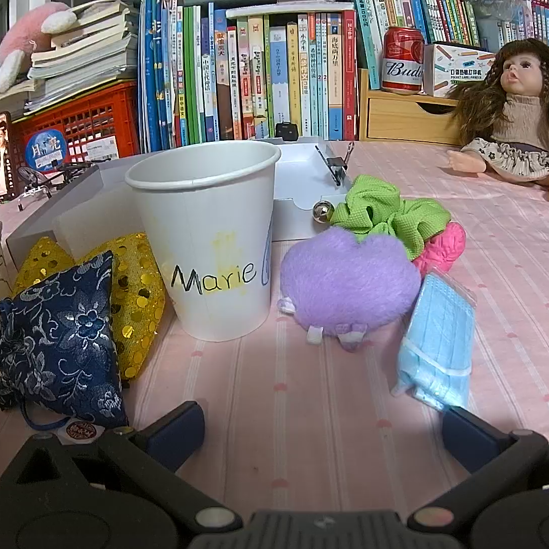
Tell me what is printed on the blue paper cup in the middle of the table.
The cup is white; it reads "Marie".
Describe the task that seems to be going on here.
A gripper seems to be about to pick up or sort small items on a cloth-covered table.
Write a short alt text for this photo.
A gripper faces a pink tablecloth scattered with a paper cup, pouches, and soft items, with a row of books behind.
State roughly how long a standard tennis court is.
About 24 metres (78 feet).
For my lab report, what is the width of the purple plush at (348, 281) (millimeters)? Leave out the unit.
70
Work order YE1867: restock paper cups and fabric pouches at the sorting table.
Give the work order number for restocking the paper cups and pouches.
The work order number is YE1867.
